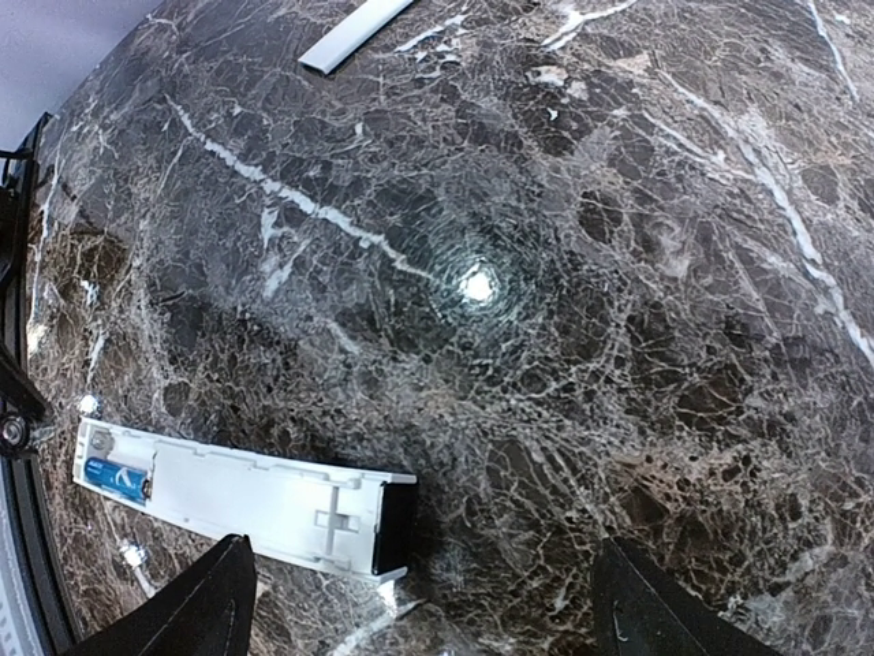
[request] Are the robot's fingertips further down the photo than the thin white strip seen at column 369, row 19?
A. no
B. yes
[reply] B
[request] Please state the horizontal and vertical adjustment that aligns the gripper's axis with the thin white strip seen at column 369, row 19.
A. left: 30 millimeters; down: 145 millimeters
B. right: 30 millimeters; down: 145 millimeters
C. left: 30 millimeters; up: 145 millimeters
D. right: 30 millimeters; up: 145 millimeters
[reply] C
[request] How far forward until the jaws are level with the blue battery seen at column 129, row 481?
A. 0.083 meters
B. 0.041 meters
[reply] B
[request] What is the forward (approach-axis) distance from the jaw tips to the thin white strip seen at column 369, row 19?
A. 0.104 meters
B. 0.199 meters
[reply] B
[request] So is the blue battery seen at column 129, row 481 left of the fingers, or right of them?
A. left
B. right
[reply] A
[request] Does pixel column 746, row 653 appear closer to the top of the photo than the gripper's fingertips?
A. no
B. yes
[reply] A
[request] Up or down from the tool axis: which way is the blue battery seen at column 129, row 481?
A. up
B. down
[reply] B
